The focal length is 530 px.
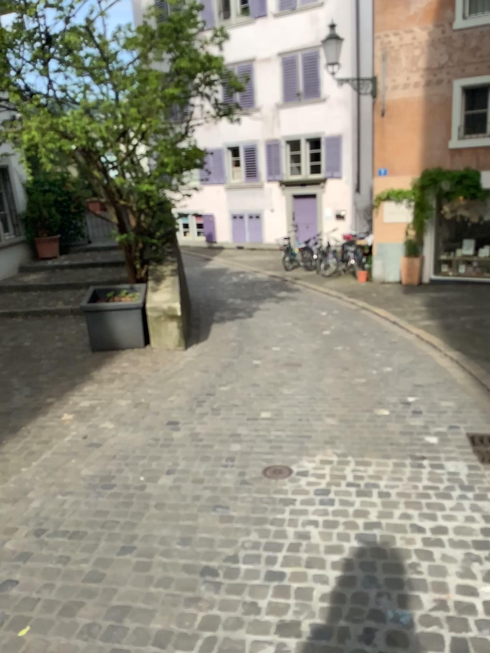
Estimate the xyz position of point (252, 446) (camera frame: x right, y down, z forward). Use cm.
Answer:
(6, 86, 360)

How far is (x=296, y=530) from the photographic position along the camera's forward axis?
103 inches

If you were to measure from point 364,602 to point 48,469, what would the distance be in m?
2.18

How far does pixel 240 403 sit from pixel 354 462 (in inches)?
55.1

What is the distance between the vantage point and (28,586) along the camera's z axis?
90.6 inches

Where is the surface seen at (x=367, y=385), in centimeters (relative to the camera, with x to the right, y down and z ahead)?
(110, 59, 477)

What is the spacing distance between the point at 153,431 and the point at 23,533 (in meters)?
1.34

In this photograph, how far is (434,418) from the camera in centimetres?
392

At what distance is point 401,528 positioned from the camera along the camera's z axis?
257cm

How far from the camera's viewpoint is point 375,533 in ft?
8.33

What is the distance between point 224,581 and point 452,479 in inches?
57.4

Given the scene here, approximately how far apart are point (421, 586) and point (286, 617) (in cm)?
57

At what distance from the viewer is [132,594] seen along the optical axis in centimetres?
222

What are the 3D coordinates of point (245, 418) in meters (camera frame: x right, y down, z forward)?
(0.01, 0.76, 4.12)

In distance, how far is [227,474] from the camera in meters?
3.21

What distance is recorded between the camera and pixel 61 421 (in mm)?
4242

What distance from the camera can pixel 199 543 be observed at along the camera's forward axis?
8.34 ft
